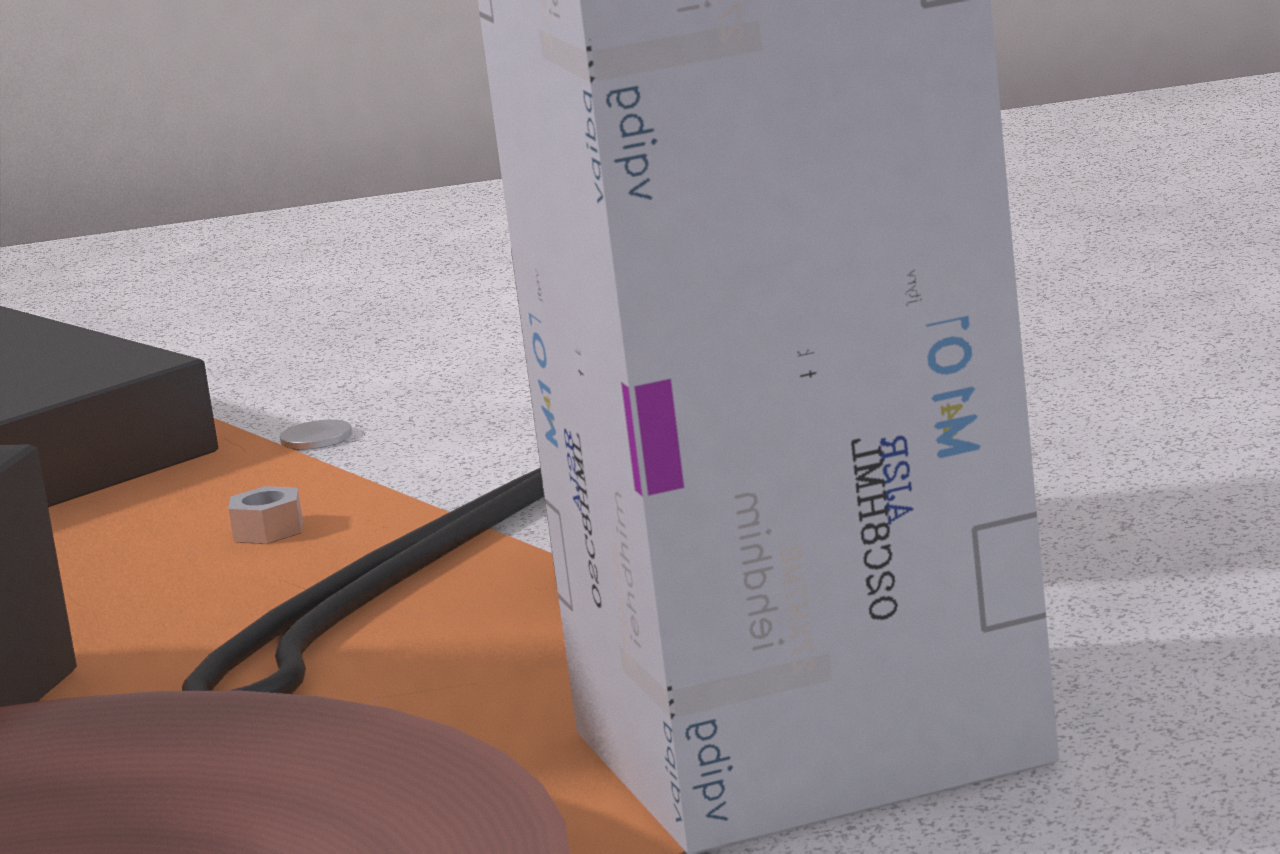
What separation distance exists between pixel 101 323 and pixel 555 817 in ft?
1.541

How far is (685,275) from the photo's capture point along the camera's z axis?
0.572 m

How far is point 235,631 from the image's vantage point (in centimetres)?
74.0

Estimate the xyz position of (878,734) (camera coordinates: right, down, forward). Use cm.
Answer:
(4.2, 5.5, 60.6)

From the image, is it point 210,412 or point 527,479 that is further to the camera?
point 210,412

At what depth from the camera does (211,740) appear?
642mm

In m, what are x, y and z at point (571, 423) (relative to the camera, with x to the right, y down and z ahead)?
(-0.012, -0.001, 0.615)

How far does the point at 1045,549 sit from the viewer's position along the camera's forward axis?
73.0 centimetres

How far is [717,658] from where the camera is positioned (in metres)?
0.592

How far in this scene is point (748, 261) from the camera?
575 millimetres

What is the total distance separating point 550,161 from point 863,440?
7.3cm

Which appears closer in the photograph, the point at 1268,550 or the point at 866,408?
the point at 866,408

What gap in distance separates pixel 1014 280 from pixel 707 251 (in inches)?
2.26

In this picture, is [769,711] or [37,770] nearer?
[769,711]

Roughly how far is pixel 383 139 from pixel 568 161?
0.593 meters

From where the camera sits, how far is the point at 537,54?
1.923 ft

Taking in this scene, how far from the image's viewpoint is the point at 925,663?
60.5 cm
